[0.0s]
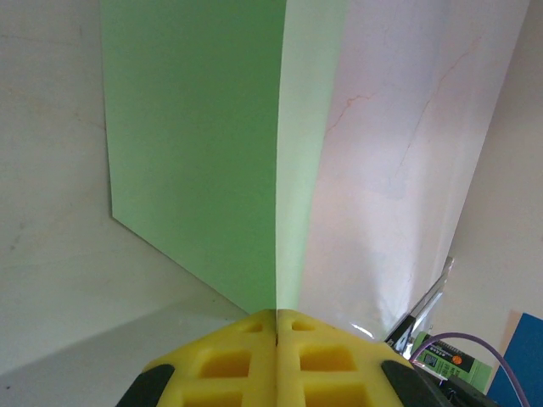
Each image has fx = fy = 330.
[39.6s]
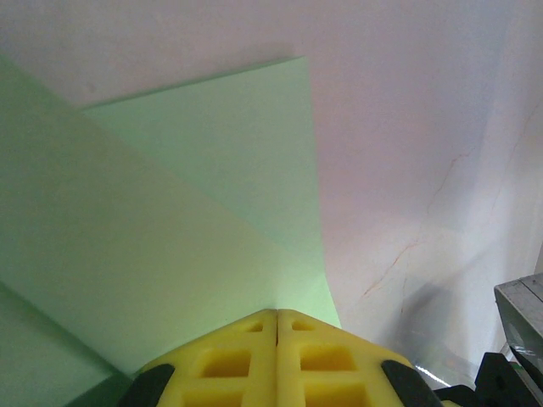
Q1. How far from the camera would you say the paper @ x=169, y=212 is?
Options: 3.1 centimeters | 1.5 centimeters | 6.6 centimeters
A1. 6.6 centimeters

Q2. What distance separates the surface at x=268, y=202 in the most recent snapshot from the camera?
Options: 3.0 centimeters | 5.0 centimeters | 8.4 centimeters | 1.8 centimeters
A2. 8.4 centimeters

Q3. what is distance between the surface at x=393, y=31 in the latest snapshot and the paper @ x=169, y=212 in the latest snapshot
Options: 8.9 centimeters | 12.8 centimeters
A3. 8.9 centimeters

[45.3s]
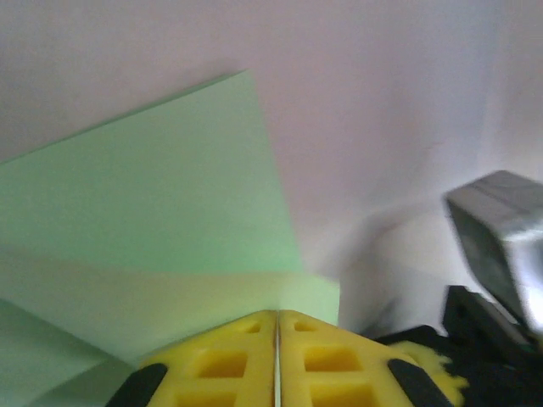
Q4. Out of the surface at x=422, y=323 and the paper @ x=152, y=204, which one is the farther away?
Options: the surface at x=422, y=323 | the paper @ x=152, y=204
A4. the surface at x=422, y=323

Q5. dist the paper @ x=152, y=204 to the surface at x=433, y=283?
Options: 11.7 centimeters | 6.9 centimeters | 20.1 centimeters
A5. 20.1 centimeters

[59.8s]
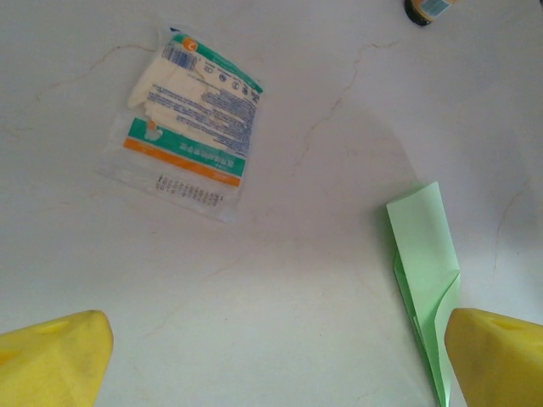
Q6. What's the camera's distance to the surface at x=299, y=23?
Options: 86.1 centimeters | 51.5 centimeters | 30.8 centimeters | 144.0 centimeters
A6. 30.8 centimeters

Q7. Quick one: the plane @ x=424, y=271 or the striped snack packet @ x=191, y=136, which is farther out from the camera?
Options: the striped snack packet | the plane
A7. the plane

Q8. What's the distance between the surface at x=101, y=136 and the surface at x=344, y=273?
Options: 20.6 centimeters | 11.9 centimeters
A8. 20.6 centimeters

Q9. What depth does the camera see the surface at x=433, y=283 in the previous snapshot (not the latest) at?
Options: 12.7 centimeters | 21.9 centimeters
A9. 21.9 centimeters

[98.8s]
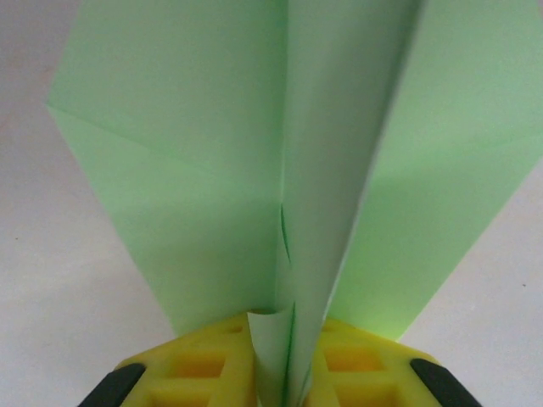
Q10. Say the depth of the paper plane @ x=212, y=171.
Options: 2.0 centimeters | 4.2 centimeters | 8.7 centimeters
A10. 8.7 centimeters

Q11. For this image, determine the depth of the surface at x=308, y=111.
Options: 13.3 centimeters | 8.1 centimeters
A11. 8.1 centimeters

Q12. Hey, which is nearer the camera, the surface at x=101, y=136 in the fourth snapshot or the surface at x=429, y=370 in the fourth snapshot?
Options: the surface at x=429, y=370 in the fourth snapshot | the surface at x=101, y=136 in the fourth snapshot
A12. the surface at x=101, y=136 in the fourth snapshot

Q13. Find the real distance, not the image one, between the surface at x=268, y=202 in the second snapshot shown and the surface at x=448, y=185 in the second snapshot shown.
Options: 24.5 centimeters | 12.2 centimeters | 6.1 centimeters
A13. 12.2 centimeters

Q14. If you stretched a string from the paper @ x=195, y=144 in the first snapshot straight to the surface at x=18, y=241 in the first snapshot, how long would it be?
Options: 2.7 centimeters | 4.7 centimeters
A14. 4.7 centimeters

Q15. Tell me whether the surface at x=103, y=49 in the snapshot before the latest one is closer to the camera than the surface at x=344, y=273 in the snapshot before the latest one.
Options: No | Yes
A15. Yes

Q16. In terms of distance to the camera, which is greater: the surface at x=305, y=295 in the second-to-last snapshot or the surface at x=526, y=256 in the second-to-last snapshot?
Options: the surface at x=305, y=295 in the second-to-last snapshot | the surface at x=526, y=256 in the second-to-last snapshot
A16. the surface at x=526, y=256 in the second-to-last snapshot

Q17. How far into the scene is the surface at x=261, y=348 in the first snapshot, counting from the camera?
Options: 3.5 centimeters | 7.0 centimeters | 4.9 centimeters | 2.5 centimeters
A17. 7.0 centimeters

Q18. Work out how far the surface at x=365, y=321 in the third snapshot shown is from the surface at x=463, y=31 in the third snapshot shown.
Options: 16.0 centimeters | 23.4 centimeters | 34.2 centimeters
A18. 16.0 centimeters

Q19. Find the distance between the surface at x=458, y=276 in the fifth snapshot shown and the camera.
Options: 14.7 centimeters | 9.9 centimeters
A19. 9.9 centimeters

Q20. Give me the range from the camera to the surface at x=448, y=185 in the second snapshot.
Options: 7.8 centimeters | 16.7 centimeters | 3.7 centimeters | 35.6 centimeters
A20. 16.7 centimeters

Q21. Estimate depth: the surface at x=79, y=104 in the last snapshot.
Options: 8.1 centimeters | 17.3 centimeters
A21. 8.1 centimeters

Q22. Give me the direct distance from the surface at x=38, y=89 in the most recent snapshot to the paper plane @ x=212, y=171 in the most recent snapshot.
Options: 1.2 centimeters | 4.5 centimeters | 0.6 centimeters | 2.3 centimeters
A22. 4.5 centimeters

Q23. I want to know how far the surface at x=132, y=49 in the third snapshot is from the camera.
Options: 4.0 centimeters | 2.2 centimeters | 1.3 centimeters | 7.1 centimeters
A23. 7.1 centimeters

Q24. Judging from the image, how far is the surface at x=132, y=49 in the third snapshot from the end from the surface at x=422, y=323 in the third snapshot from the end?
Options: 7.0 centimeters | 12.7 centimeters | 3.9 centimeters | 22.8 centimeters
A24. 22.8 centimeters

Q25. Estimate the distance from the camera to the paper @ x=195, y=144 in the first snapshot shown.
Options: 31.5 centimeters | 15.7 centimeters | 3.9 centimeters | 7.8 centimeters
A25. 7.8 centimeters

